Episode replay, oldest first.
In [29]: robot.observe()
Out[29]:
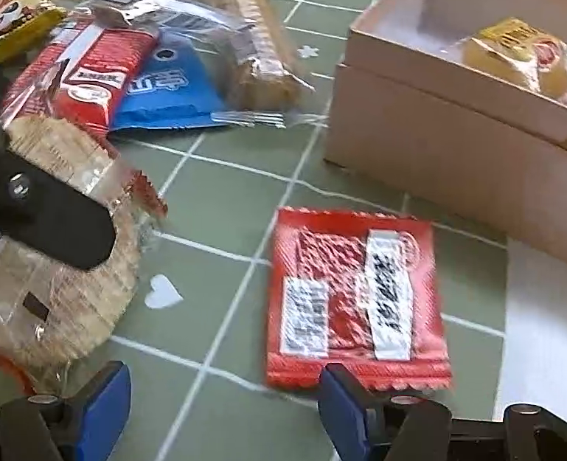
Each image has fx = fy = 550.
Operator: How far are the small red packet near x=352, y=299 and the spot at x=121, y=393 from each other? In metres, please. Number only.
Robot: 0.097
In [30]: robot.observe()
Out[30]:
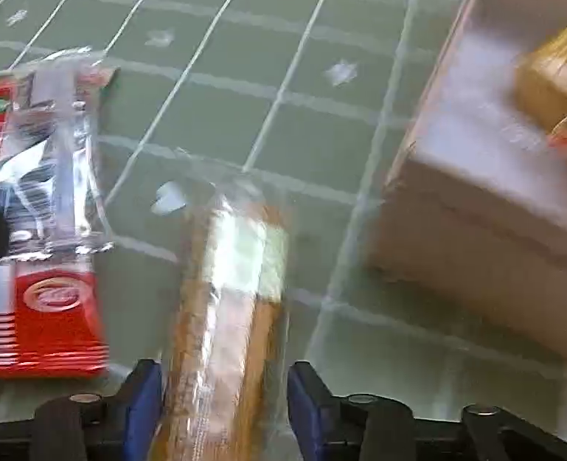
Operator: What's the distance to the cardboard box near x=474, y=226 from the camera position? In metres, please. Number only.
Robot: 0.162
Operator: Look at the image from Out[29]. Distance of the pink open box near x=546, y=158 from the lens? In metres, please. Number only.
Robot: 0.199
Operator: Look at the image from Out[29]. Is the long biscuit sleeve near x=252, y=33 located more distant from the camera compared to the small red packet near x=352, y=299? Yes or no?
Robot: Yes
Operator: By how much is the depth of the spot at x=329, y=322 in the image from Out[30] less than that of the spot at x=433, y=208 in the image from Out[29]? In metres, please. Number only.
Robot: 0.040
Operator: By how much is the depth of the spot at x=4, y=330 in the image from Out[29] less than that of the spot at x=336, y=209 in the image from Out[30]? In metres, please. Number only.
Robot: 0.090
